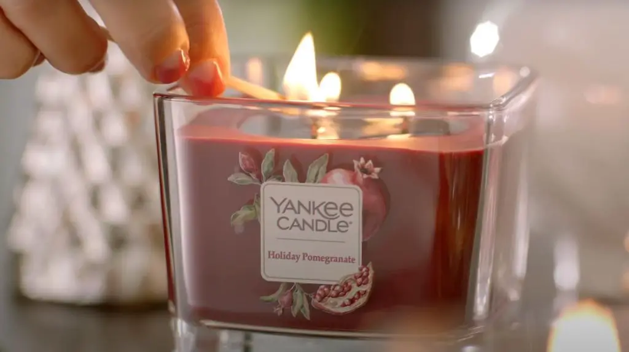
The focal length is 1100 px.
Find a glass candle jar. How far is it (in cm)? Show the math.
Position in the image: (349, 198)
Endpoints: (167, 224), (526, 177)
Span in pixels = √((526 − 167)² + (224 − 177)²) = 362 px
Real span ≈ 11.8 cm
Depth = focal length × real span ÷ span in pixels = 1100 × 11.8 ÷ 362 = 35.9 cm
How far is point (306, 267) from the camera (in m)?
0.36
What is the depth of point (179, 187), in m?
0.37
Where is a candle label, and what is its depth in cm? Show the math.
Position in the image: (312, 230)
Endpoints: (274, 150), (341, 314)
Span in pixels = √((341 − 274)² + (314 − 150)²) = 177 px
Real span ≈ 5.7 cm
Depth = focal length × real span ÷ span in pixels = 1100 × 5.7 ÷ 177 = 35.4 cm
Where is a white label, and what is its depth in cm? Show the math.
Position in the image: (310, 232)
Endpoints: (261, 244), (362, 218)
Span in pixels = √((362 − 261)² + (244 − 218)²) = 104 px
Real span ≈ 3.3 cm
Depth = focal length × real span ÷ span in pixels = 1100 × 3.3 ÷ 104 = 34.9 cm
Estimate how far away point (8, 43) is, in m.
0.36
